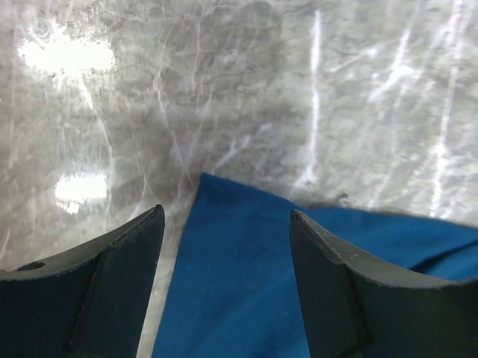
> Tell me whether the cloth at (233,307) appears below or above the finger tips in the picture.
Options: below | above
below
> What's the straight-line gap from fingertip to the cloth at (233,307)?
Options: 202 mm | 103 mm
103 mm
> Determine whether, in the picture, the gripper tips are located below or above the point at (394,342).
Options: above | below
above
